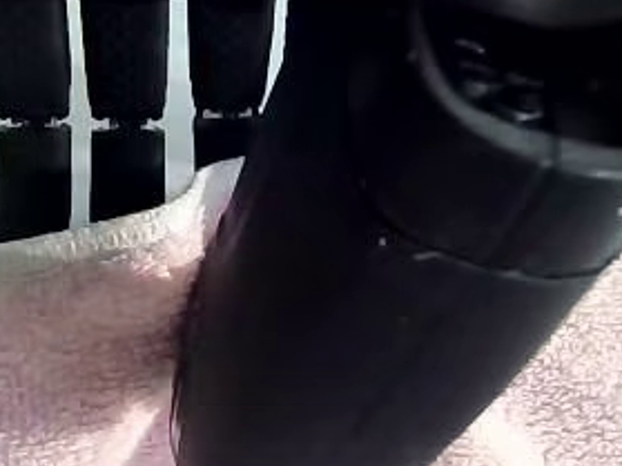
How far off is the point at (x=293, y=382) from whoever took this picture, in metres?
0.072 metres
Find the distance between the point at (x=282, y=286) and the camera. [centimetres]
6.9 centimetres
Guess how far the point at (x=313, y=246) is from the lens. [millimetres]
64 millimetres
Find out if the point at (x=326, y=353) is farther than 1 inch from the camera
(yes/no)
yes
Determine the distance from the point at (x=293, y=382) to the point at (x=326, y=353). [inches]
0.2 inches
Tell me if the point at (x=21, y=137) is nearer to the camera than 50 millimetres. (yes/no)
no
